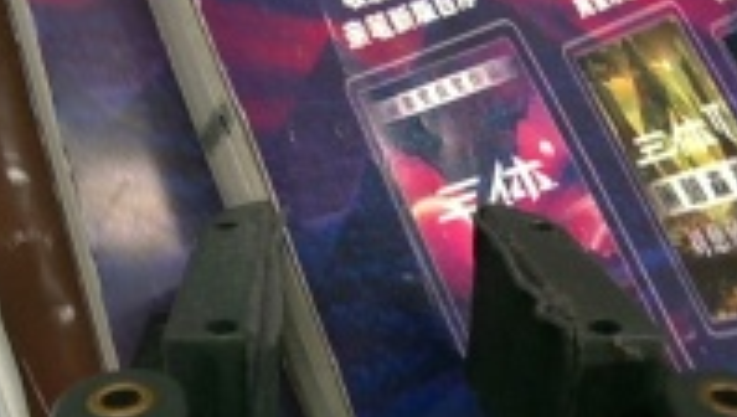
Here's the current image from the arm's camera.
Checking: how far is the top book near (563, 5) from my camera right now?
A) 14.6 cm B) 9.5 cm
A
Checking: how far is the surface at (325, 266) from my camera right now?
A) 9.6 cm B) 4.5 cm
A
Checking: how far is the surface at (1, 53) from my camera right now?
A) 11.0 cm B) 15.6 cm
A
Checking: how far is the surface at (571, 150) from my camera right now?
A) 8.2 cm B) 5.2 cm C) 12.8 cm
C
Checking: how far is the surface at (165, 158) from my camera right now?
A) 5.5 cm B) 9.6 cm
B
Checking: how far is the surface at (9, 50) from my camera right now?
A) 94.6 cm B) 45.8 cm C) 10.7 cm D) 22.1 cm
C
